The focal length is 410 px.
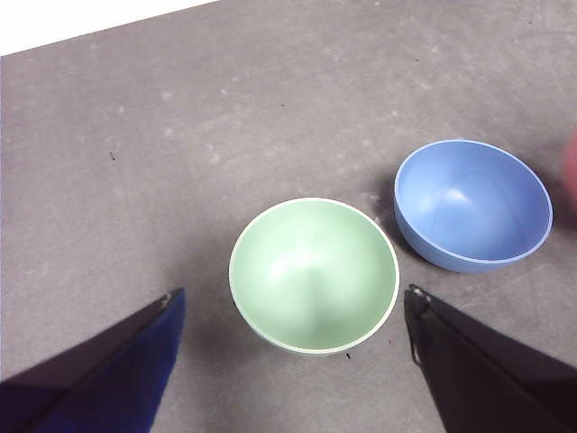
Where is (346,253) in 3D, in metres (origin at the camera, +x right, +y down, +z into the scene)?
(0.053, 0.037, 0.419)

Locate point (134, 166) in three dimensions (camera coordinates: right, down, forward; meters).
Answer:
(-0.206, -0.065, 0.528)

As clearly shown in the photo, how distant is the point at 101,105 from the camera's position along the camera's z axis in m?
0.592

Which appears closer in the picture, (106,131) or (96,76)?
(106,131)

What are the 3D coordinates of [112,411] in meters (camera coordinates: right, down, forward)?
(-0.027, 0.029, 0.061)

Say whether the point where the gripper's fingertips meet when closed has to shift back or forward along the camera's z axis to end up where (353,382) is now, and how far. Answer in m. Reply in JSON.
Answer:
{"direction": "forward", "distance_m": 0.246}

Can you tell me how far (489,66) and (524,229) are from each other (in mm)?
330

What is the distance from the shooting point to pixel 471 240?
1.464ft

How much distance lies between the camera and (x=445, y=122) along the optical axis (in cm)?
56.2

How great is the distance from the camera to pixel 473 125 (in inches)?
21.90

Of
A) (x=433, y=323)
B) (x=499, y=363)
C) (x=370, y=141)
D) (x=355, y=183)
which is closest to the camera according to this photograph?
(x=499, y=363)

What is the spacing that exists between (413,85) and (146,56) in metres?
0.416

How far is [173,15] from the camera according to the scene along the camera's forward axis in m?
0.710

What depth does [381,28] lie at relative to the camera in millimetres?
682

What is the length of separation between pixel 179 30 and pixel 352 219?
0.495 m

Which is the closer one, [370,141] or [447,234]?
[447,234]

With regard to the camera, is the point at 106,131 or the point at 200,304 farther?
the point at 106,131

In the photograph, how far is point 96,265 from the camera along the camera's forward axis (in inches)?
17.67

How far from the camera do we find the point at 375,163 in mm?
523

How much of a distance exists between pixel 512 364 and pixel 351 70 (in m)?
0.610

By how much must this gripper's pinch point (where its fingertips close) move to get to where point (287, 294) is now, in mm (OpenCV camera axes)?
(-8, 53, 286)

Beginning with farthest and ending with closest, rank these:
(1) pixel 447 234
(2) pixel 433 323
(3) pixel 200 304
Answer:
1. (1) pixel 447 234
2. (3) pixel 200 304
3. (2) pixel 433 323

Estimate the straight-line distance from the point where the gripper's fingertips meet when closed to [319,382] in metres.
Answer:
0.279

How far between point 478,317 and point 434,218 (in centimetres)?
11.7

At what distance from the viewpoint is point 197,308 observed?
421mm

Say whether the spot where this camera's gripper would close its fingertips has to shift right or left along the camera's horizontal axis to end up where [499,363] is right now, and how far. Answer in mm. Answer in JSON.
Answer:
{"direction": "right", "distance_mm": 36}

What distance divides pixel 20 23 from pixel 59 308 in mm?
468
